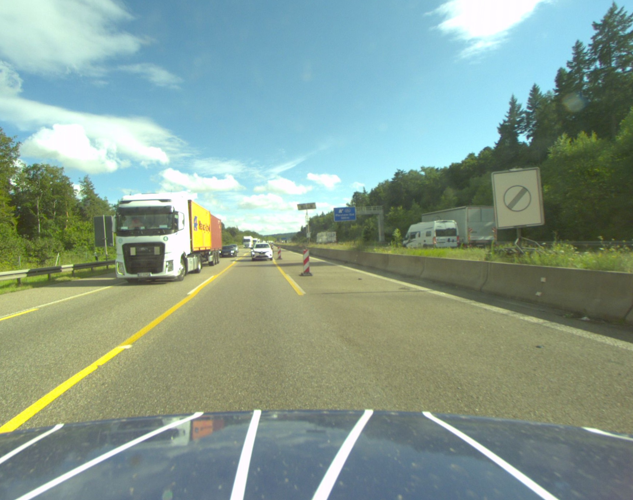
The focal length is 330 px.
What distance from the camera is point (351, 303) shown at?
8932mm

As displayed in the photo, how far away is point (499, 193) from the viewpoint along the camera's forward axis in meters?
10.2

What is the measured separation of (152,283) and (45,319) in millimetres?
6717

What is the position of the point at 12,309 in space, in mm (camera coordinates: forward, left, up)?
(7836, 8479, -1683)

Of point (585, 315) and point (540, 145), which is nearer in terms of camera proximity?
point (585, 315)

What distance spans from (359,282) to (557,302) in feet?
20.8

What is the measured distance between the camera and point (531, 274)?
8646 mm

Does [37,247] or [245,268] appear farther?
[37,247]

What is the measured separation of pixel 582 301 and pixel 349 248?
18.5 m

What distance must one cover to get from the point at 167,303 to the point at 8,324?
3.72 metres

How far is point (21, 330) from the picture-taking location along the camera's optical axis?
585cm

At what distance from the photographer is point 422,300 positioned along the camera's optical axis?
30.5 ft

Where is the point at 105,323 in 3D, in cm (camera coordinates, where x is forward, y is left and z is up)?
(655, 465, -163)

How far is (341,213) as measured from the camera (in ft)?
243

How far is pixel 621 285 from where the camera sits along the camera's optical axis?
6730 mm

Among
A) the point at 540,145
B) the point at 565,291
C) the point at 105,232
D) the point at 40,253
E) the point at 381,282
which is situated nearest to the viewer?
the point at 565,291

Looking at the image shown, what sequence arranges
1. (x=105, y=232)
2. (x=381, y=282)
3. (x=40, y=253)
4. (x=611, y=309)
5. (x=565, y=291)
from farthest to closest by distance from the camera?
(x=40, y=253), (x=105, y=232), (x=381, y=282), (x=565, y=291), (x=611, y=309)

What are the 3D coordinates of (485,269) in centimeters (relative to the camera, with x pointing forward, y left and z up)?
(1014, -452, -52)

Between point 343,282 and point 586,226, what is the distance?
1178 inches

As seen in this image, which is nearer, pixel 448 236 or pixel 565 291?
pixel 565 291

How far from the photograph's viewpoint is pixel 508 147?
3501 inches

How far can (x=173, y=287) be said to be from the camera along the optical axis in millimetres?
12436

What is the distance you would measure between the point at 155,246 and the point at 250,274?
5.86 metres
